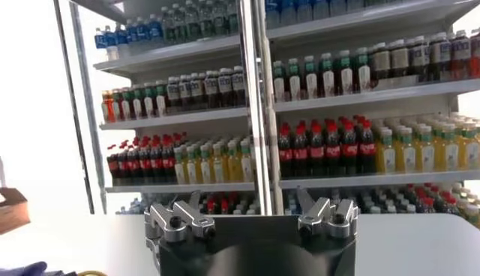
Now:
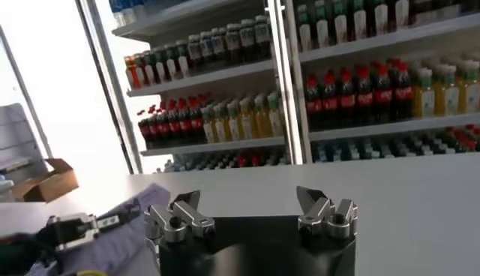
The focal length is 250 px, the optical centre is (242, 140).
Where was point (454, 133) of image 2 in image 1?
[415, 190]
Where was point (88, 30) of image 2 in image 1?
[67, 61]
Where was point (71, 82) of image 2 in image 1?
[43, 109]
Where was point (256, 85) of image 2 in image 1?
[230, 129]
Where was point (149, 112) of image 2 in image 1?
[120, 147]
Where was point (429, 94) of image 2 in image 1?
[390, 152]
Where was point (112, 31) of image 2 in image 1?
[94, 65]
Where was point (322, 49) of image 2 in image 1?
[294, 102]
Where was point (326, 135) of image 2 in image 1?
[297, 184]
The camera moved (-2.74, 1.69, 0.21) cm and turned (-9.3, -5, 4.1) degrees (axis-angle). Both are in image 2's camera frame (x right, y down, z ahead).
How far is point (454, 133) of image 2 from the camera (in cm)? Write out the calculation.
Same point in image 1: (415, 190)
Lens distortion: small
Corrected for the turn = (415, 190) rotated by (9.3, 5, -4.1) degrees = (448, 137)
Parallax in x = 448 - 454 = -6 px, too small to triangulate
Depth ≈ 107.5 cm
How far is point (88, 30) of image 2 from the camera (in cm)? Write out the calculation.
Same point in image 1: (67, 61)
Lens distortion: small
Corrected for the turn = (67, 61) rotated by (9.3, 5, -4.1) degrees = (82, 32)
Parallax in x = 82 - 88 = -6 px, too small to triangulate
Depth ≈ 126.7 cm
